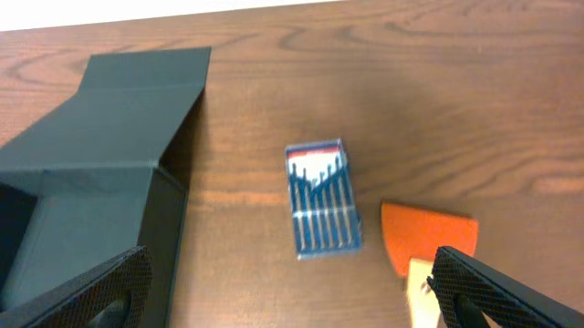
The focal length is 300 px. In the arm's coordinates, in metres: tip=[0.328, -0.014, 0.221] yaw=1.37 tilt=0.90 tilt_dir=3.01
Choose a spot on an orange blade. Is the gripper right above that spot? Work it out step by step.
Orange blade: pixel (421, 230)
Going straight down, the gripper lands at: (310, 300)
Gap right in the image ≈ 0.117 m
Gap up in the image ≈ 0.066 m
Image right, in the arm's axes = (cos(yaw), sin(yaw)) = (cos(1.37), sin(1.37)) = (0.199, 0.980)
Image up, in the arm's axes = (-sin(yaw), cos(yaw)) = (-0.980, 0.199)
Move = gap right × image right + gap up × image up = 0.117 × (0.199, 0.980) + 0.066 × (-0.980, 0.199) = (-0.041, 0.128) m
Target = tip + move = (0.328, -0.014) + (-0.041, 0.128) = (0.287, 0.114) m
Length of the move = √((-0.041)² + 0.128²) = 0.134 m
Lined up (within 0.02 m)? 0.134 ≥ 0.02, so no
